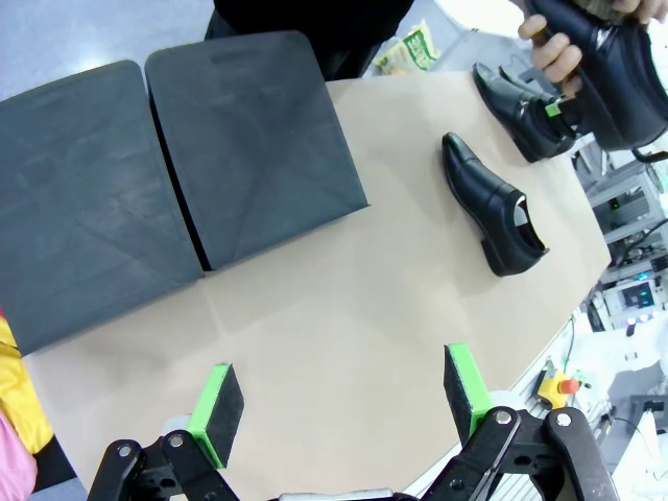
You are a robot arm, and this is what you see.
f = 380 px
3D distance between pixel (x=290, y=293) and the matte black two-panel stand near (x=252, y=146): 18.3 centimetres.
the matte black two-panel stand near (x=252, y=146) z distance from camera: 39.6 centimetres.
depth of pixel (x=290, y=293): 46.5 centimetres.
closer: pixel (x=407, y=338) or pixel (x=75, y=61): Pixel (x=407, y=338).
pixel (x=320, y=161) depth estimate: 44.2 centimetres.
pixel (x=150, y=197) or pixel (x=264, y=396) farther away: Pixel (x=264, y=396).
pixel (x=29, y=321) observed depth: 27.1 centimetres.
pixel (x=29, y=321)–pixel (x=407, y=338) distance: 46.5 centimetres.
